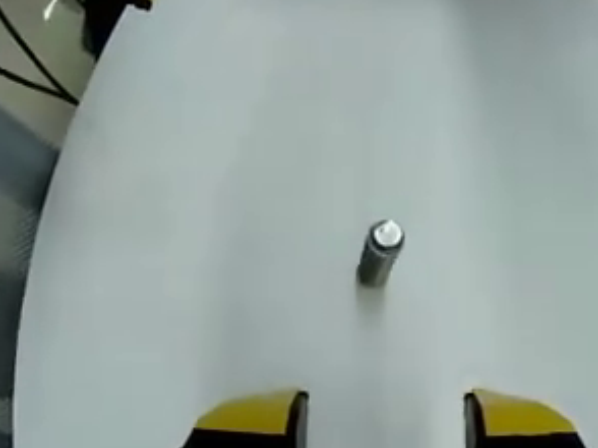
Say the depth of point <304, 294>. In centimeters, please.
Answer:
22.0 centimeters.
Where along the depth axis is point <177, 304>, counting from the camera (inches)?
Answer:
8.7 inches.
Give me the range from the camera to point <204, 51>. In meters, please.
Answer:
0.293 meters.
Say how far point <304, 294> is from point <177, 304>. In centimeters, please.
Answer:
6.7 centimeters.
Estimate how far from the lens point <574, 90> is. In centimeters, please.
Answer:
27.2 centimeters.
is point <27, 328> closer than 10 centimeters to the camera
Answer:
No.
